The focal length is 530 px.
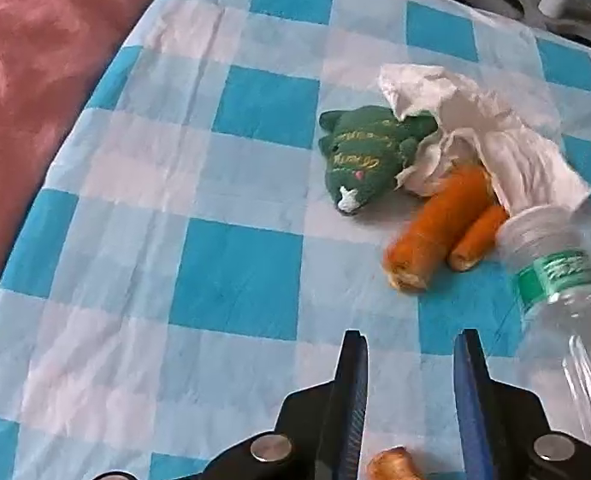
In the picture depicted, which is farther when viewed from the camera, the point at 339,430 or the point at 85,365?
the point at 85,365

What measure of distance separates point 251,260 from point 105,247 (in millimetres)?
69

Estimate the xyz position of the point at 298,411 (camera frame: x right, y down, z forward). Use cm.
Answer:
(0.0, 3.1, 9.3)

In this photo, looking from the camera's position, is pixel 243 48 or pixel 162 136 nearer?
pixel 162 136

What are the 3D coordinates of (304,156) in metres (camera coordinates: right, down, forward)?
(0.004, -0.044, 0.280)

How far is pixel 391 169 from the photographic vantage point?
0.251m

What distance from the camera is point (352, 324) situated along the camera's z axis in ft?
0.768

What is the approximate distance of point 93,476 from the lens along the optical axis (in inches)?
7.14

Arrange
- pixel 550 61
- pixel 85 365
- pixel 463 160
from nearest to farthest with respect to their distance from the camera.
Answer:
pixel 85 365
pixel 463 160
pixel 550 61

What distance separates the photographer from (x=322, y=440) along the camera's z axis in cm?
8.5

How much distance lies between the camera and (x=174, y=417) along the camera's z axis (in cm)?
20.0

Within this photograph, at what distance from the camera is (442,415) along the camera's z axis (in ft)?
0.708

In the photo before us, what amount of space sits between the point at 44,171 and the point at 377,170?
17.0 cm

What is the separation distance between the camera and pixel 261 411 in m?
0.207

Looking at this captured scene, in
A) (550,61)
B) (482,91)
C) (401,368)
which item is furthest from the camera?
(550,61)

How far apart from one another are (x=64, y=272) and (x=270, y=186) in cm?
11.0

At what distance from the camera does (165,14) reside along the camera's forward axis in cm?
31.9

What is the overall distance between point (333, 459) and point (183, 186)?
19.7 cm

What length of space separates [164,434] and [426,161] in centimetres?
18.2

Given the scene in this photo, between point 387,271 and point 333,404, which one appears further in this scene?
point 387,271

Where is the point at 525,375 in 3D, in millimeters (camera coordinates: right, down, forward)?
(107, 66, 229)

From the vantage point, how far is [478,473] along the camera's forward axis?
0.076 metres

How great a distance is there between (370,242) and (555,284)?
0.092 meters
